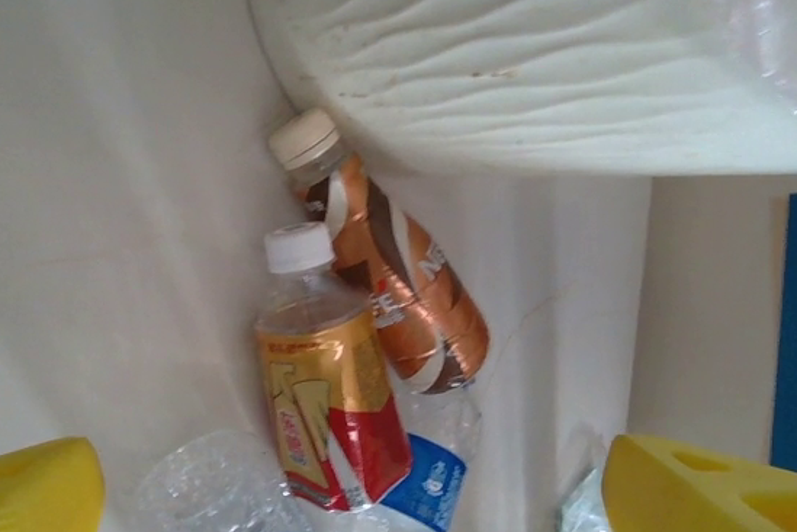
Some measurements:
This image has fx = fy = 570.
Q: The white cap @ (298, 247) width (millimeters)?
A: ~21 millimeters
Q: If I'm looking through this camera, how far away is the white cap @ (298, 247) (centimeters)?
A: ~25.8 centimeters
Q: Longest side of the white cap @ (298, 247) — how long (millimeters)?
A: ~30 millimeters
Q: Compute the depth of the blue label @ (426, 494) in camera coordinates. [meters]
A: ~0.302 meters
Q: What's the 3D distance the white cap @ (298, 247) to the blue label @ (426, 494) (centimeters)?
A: ~15.2 centimeters
